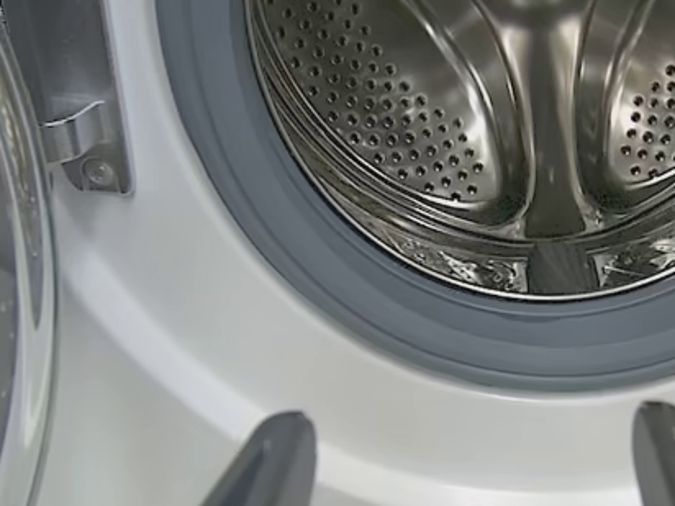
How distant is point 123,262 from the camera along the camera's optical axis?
14.97 inches

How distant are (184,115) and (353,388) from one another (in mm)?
151

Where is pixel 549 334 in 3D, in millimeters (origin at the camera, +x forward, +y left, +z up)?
(385, -103, -41)

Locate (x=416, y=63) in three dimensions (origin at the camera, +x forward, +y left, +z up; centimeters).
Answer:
(64.2, -6.3, 14.8)

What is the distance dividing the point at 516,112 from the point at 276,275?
1.102ft

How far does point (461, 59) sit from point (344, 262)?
12.59 inches

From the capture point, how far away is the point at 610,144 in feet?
2.040

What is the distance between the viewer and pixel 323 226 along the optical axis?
36.9 centimetres

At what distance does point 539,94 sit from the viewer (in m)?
0.630

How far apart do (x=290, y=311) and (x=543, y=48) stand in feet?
1.132

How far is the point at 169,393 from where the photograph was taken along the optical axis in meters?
0.394

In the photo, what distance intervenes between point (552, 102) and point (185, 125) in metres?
0.372

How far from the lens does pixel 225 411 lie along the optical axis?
0.403 metres

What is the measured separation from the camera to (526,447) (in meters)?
0.406

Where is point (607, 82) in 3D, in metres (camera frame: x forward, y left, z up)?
(0.613, -0.209, 0.133)

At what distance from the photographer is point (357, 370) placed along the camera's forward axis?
39.7 cm

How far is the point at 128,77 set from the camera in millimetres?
341
